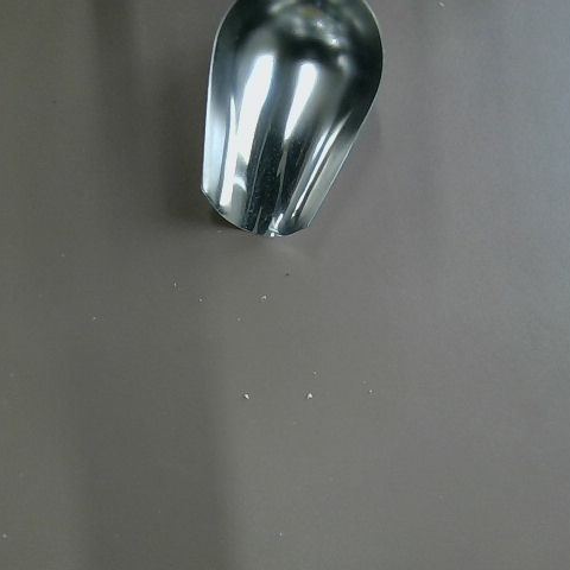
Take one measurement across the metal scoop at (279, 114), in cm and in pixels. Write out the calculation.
Physical span ≈ 9.3 cm
Endpoints: (205, 108), (364, 122)
Apparent span = sqrt((364 - 205)^2 + (122 - 108)^2) = 160 px
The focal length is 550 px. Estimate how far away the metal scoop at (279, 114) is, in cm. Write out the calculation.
Distance = focal length * physical span / apparent span = 550 * 9.3 / 160 = 32.0 cm
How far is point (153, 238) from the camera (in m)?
0.345
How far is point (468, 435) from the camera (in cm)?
34.4
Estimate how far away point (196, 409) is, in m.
0.342
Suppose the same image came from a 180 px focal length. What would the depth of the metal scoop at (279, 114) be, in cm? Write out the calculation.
Distance = focal length * physical span / apparent span = 180 * 9.3 / 160 = 10.5 cm
